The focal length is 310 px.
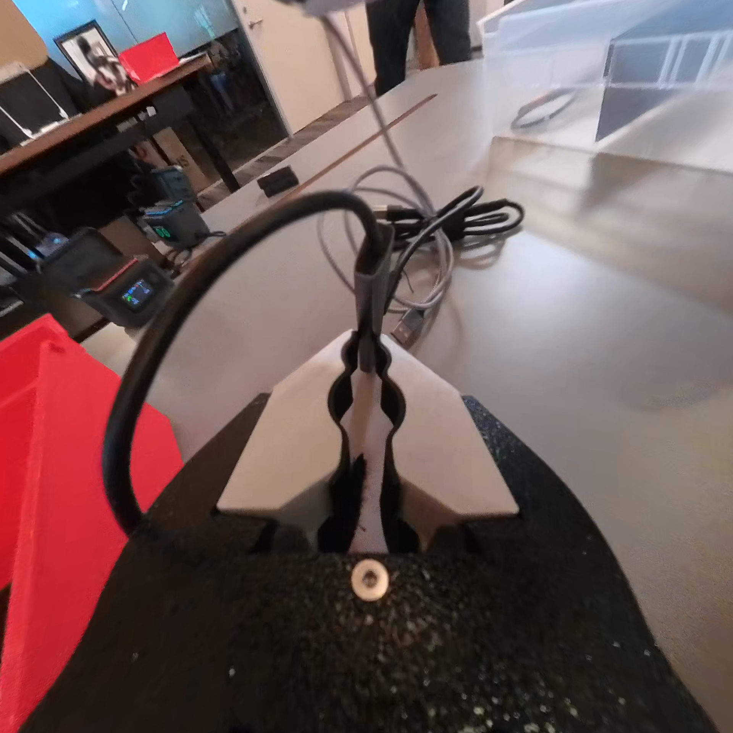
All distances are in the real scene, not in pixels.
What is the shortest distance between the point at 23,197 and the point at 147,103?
583mm

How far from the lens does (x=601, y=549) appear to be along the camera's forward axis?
58mm

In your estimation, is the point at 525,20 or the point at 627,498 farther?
the point at 525,20

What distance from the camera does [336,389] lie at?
0.098 meters

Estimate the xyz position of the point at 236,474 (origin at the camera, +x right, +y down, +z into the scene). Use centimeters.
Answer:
(-3.0, 2.5, 7.1)

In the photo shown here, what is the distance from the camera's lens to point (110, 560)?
3.99 inches

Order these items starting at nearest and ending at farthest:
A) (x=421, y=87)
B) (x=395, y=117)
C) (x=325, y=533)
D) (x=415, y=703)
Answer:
1. (x=415, y=703)
2. (x=325, y=533)
3. (x=395, y=117)
4. (x=421, y=87)

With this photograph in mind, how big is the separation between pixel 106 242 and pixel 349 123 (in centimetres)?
49.5

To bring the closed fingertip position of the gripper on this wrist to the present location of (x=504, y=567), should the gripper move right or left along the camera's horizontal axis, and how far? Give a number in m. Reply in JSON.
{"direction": "right", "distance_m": 0.024}

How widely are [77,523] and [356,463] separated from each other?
117 millimetres

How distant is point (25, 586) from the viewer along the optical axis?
0.074 m

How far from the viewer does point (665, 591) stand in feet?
0.366

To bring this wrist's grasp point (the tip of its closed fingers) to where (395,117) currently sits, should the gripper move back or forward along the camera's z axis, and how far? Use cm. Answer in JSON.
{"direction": "forward", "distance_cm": 39.3}

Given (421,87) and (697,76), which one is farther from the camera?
(421,87)

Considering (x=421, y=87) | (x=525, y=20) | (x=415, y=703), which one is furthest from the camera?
(x=421, y=87)

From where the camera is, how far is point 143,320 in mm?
354

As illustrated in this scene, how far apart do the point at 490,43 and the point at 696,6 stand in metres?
0.175

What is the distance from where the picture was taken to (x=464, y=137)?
0.405m

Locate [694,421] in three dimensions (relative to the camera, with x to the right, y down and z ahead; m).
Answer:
(0.150, 0.025, 0.140)

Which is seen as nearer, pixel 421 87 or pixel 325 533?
pixel 325 533

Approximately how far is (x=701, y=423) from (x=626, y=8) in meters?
0.286

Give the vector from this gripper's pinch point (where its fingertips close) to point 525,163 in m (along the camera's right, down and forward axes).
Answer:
(0.165, -0.195, 0.166)

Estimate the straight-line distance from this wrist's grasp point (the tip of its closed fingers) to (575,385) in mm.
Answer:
117

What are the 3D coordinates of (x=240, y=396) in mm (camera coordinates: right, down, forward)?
(-98, 23, 240)

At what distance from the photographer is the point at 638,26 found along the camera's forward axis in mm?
214

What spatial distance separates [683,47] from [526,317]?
0.206 metres

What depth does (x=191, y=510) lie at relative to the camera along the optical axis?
6.3 centimetres
